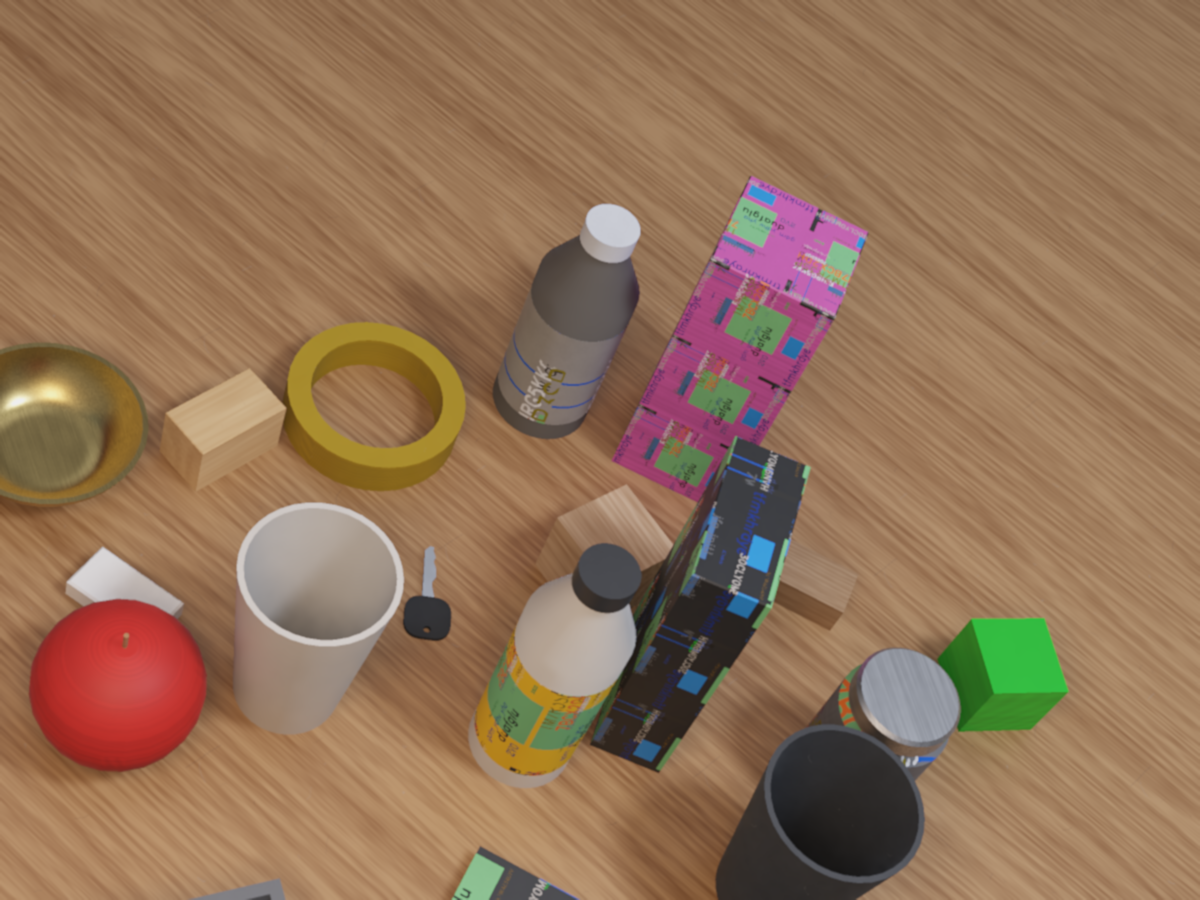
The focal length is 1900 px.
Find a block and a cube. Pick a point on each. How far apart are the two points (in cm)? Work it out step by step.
Block: at (222, 429), depth ≈ 102.2 cm
Cube: at (1004, 673), depth ≈ 106.0 cm
Difference across the image ≈ 44.9 cm
Depth difference = 106.0 - 102.2 = 3.8 cm
Distance = √(difference across the image² + depth difference²) = √(44.9² + 3.8²) = 45.1 cm
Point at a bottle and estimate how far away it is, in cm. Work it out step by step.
Position in the image: (570, 327)
Opposite edges: (525, 302), (620, 339)
Apparent size = √((620 - 525)² + (339 - 302)²) = 102 px
Physical size ≈ 5.7 cm
Depth = focal length · physical size / apparent size = 1900 · 5.7 / 102 = 106.2 cm
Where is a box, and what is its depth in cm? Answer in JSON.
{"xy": [703, 603], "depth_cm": 89.1}
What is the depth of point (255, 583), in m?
0.936
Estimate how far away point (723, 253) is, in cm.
98.7
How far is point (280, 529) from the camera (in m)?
0.919
